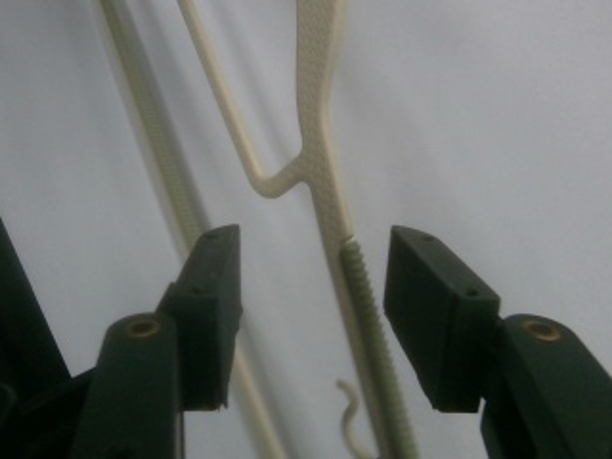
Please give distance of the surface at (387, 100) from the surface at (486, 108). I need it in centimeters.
5.9 centimeters.
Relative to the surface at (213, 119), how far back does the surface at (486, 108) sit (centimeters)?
3.7 centimeters.
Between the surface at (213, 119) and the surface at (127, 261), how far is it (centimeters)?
8.1 centimeters.
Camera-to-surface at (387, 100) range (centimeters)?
22.8 centimeters.
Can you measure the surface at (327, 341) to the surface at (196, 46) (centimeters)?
16.2 centimeters.
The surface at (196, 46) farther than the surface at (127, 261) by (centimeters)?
3.4 centimeters.
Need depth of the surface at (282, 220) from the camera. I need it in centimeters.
19.8 centimeters.
